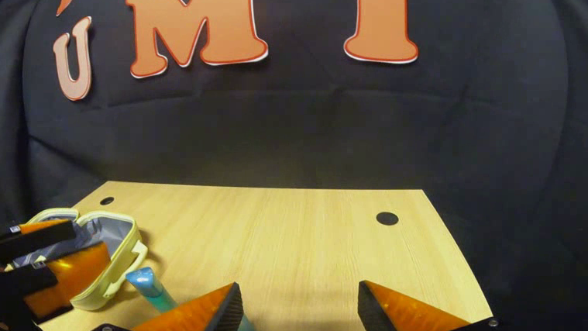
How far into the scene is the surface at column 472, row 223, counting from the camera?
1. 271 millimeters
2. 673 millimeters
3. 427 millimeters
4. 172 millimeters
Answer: 2
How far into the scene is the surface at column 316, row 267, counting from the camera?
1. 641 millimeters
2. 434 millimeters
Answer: 2
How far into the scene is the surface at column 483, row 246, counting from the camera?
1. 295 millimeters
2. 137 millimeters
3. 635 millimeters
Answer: 3
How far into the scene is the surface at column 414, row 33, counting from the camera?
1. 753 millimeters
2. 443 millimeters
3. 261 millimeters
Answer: 2
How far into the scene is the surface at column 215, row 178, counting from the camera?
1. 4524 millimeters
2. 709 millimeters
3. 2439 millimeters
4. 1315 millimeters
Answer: 2
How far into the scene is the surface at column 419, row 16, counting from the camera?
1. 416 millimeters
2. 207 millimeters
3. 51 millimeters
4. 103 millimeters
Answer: 1
